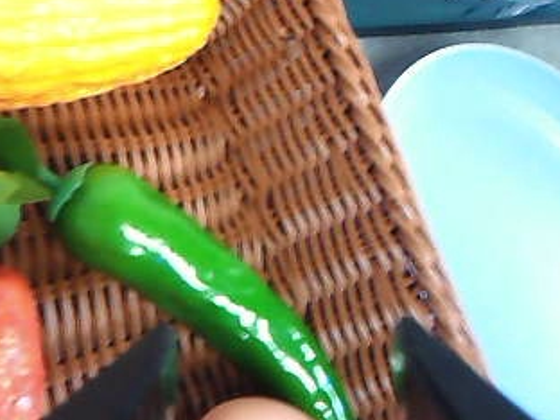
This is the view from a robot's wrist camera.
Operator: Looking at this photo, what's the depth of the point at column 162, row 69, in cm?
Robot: 28 cm
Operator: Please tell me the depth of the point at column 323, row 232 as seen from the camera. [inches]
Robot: 11 in
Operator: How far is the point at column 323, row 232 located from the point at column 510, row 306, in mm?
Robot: 129 mm
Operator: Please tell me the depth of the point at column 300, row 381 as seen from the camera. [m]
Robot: 0.26 m
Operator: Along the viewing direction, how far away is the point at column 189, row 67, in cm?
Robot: 32 cm
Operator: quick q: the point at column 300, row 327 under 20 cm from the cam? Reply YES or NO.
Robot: NO
